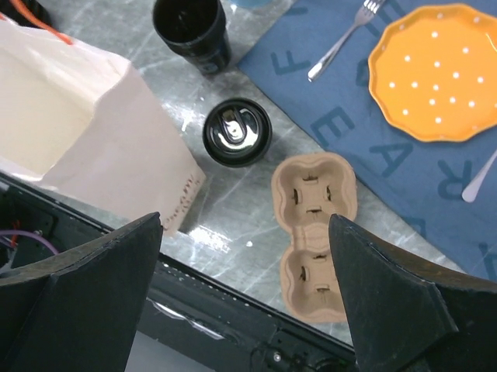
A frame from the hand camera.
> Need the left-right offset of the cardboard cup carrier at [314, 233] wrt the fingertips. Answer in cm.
Right by 8.1 centimetres
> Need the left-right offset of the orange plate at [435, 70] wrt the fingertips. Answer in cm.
Right by 26.2 centimetres
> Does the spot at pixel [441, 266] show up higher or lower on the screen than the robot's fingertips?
Lower
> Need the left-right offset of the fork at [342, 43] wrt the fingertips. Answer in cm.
Right by 13.5 centimetres
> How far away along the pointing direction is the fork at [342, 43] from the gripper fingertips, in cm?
About 37.7 centimetres
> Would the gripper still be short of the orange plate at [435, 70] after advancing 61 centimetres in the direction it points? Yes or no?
No
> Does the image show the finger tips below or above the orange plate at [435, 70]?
Below
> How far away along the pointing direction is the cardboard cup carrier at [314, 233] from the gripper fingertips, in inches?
About 4.7 inches
